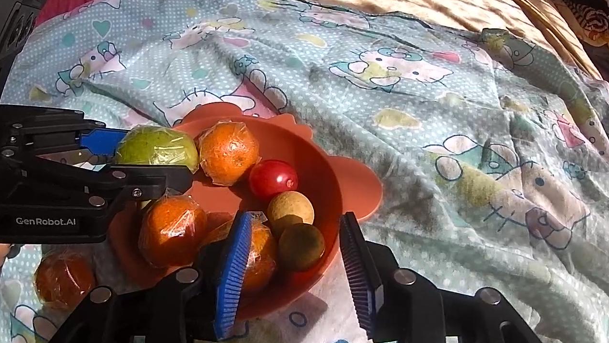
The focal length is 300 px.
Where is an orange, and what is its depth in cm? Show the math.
Position in the image: (227, 146)
Edges: (203, 169), (251, 133)
Span in the image = √((251 − 203)² + (169 − 133)²) = 60 px
Physical span ≈ 3.9 cm
Depth = focal length × physical span / span in the image = 300 × 3.9 / 60 = 19.5 cm
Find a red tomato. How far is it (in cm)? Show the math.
Position in the image: (269, 178)
Edges: (249, 186), (294, 169)
Span in the image = √((294 − 249)² + (186 − 169)²) = 48 px
Physical span ≈ 2.8 cm
Depth = focal length × physical span / span in the image = 300 × 2.8 / 48 = 17.5 cm
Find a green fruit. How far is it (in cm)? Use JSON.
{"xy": [147, 144], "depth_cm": 16.1}
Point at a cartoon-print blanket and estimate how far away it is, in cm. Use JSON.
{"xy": [515, 176], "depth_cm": 16.2}
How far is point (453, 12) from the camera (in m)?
0.422
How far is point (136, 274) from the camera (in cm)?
13.1
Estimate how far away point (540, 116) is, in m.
0.206
